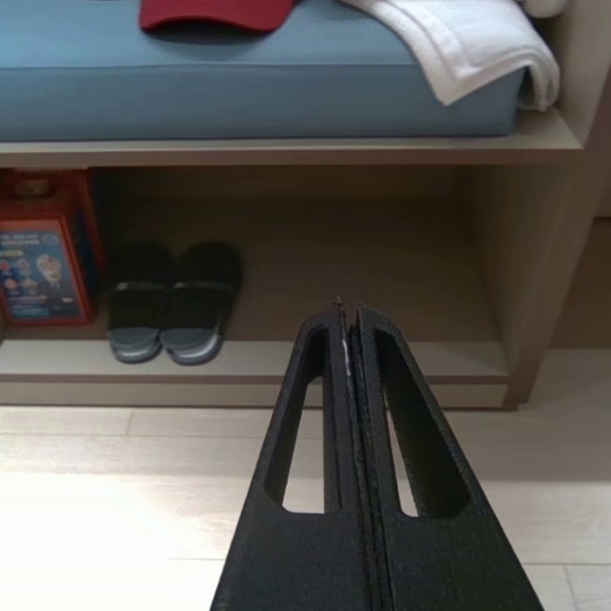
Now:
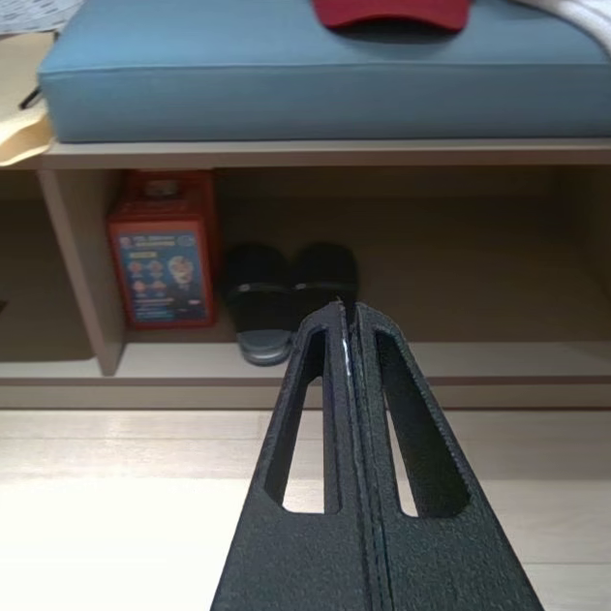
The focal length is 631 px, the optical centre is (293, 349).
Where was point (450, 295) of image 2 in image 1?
[332, 295]
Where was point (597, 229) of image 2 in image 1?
[482, 229]
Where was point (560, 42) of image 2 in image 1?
[371, 42]
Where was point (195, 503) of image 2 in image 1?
[51, 497]
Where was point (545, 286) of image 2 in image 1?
[429, 286]
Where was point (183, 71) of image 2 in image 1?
out of view
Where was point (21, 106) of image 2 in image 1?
out of view
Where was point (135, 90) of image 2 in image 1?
out of view
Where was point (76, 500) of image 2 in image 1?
out of view
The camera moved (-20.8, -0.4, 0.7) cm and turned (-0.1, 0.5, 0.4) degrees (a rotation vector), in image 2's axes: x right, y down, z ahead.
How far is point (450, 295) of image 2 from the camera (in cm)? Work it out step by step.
Match in image 1: (332, 295)
Lens distortion: small
Without the rotation = (332, 295) rotated by (0.1, -0.5, -0.4) degrees = (326, 294)
Disparity in x = 326 - 450 = -124 px
Pixels from centre = 326 - 293 = 33 px
Depth = (focal length * move right - pixels from centre * move ahead) / disparity = (631 * (-20.8) - 33 * 0.7) / (-124) = (-13124.8 - 23.1) / (-124) = -13147.9 / (-124) = 106.0 cm
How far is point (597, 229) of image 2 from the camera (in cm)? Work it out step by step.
Match in image 1: (482, 229)
Lens distortion: small
Without the rotation = (482, 229) rotated by (0.1, -0.5, -0.4) degrees = (475, 227)
Disparity in x = 475 - 597 = -122 px
Pixels from centre = 475 - 293 = 182 px
Depth = (focal length * move right - pixels from centre * move ahead) / disparity = (631 * (-20.8) - 182 * 0.7) / (-122) = (-13124.8 - 127.4) / (-122) = -13252.2 / (-122) = 108.6 cm
